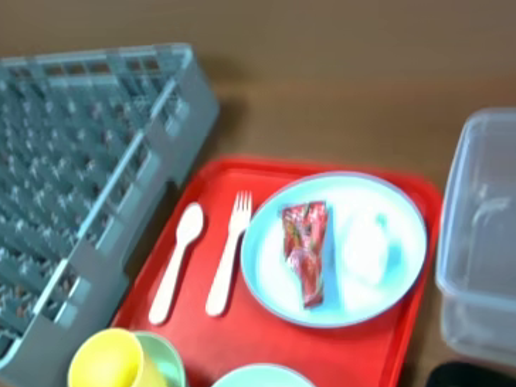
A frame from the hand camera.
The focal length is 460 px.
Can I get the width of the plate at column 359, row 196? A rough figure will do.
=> Approximately 18 cm
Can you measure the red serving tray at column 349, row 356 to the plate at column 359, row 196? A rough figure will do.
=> Approximately 18 cm
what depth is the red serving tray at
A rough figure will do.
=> Approximately 43 cm
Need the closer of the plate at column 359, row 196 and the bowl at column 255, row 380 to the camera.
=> The bowl
